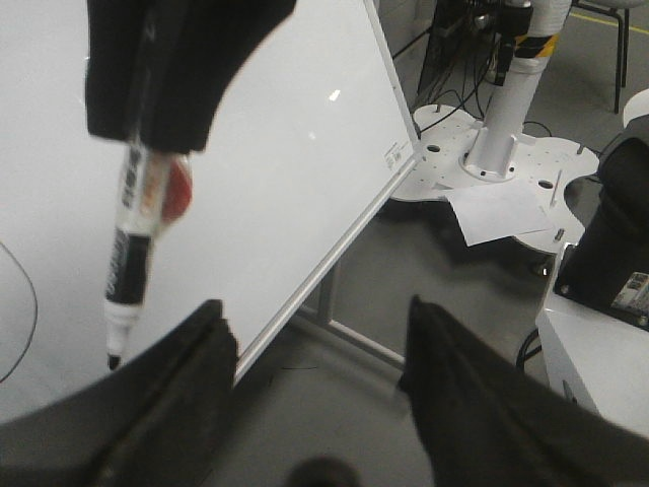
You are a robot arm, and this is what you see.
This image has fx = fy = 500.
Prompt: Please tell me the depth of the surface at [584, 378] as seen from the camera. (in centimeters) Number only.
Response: 45.0

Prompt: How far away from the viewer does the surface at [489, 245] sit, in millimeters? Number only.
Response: 1860

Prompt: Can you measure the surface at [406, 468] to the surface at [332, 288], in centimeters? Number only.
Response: 44.4

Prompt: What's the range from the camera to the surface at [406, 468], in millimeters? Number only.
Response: 1156

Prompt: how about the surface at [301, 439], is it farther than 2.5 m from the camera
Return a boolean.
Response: false

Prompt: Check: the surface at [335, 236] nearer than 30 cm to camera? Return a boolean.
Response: false

